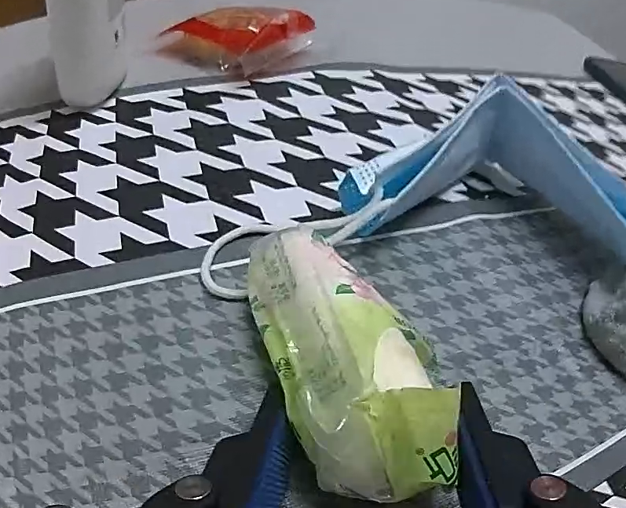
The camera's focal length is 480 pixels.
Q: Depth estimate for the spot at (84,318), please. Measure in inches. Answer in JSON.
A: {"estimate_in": 5.7}
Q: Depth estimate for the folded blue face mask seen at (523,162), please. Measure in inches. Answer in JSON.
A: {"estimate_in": 7.2}
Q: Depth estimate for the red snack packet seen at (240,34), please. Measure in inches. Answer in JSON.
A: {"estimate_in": 9.7}
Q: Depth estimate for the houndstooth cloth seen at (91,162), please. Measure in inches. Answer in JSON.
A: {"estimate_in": 7.7}
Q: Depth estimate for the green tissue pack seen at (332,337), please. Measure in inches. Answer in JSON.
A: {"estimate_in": 4.3}
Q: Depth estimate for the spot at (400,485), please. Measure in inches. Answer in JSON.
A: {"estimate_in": 3.7}
